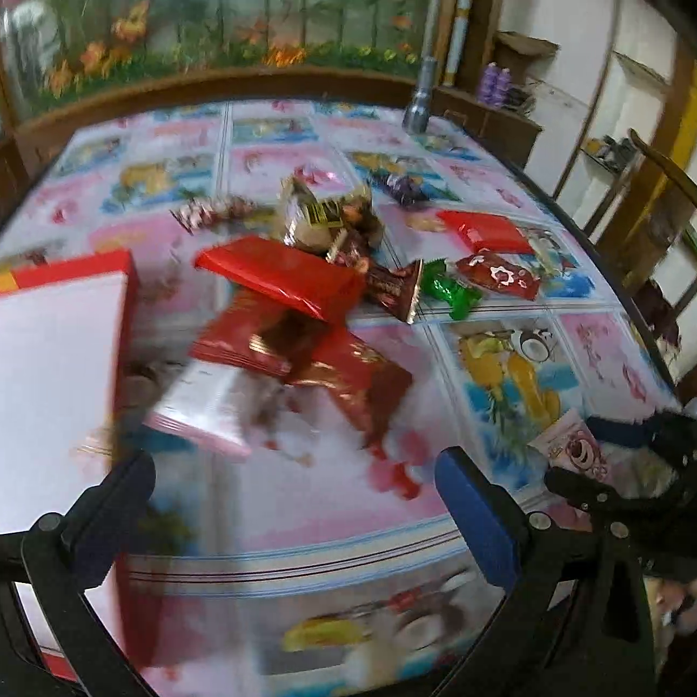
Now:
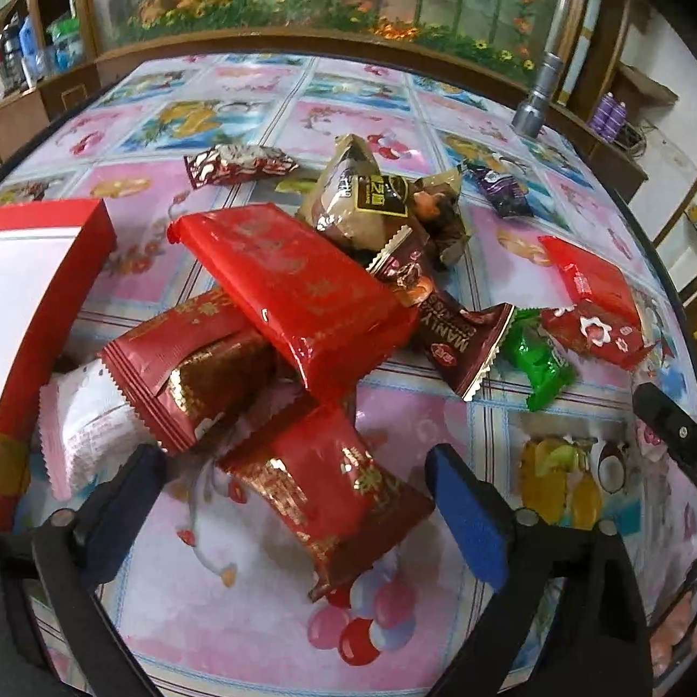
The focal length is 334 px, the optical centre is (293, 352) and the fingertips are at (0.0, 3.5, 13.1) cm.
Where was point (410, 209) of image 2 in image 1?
[343, 219]
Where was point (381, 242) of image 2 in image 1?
[330, 243]
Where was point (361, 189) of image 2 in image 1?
[310, 213]
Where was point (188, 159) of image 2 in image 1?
[174, 212]
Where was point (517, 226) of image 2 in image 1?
[418, 209]
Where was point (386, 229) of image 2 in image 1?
[331, 234]
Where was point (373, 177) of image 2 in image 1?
[315, 203]
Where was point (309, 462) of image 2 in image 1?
[338, 356]
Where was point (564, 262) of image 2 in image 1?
[458, 225]
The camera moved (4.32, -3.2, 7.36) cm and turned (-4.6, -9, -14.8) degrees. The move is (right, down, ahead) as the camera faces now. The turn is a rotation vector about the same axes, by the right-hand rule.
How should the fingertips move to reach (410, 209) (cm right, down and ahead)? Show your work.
Match in image 1: (343, 219)
Lens distortion: too large to triangulate
Depth ≈ 14.1 cm
Right of the camera ≈ 5.5 cm
Down from the camera ≈ -6.8 cm
Offset = (right, down, depth) − fingertips = (5.5, -6.8, 14.1) − (0.0, 3.5, 13.1) = (5.5, -10.3, 1.0) cm
Between the fingers? no
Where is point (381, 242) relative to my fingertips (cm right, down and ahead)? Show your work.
Match in image 1: (330, 243)
Lens distortion: small
Corrected for the turn = (330, 243) rotated by (4.6, 9, 14.8) degrees = (418, 229)
Disparity in x = 418 − 381 = 37 px
Pixels from centre = 418 − 293 = 125 px
Depth = (focal length × move right − pixels from centre × move ahead) ÷ disparity = (334 × 4.32 − 125 × 7.36) ÷ 37 = (1442.88 − 920) ÷ 37 = 522.88 ÷ 37 = 14.1 cm
Right of the camera ≈ 4.0 cm
Down from the camera ≈ -5.0 cm
Offset = (right, down, depth) − fingertips = (4.0, -5.0, 14.1) − (0.0, 3.5, 13.1) = (4.0, -8.5, 1.0) cm
Between the fingers? no
